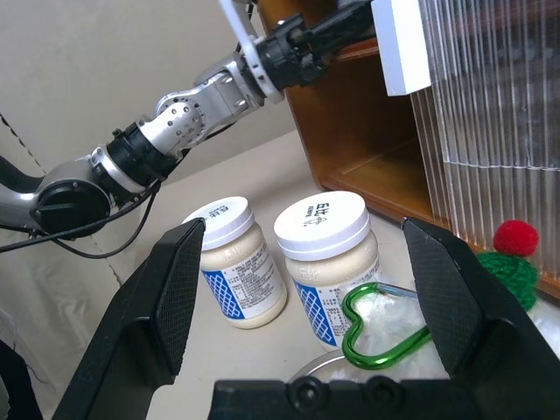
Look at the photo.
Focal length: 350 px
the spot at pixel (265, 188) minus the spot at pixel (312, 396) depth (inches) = 17.8
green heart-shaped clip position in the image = (376, 325)
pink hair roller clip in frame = False
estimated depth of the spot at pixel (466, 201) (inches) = 8.7
